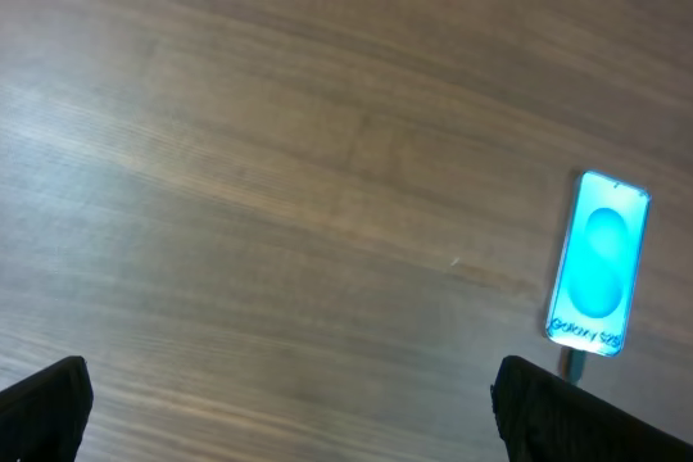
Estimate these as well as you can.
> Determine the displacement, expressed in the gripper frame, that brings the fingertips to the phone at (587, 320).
Right 24.2 centimeters, down 14.4 centimeters, forward 20.5 centimeters.
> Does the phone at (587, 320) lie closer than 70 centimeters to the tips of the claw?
Yes.
